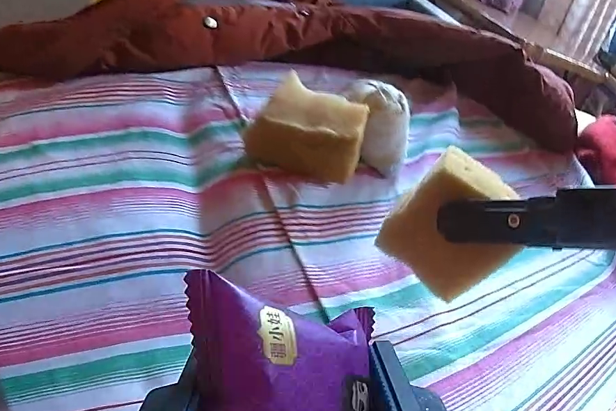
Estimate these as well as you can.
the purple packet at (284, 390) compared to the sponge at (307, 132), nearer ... the purple packet
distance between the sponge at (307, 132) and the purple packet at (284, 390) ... 0.211 m
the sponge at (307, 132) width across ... 0.072 m
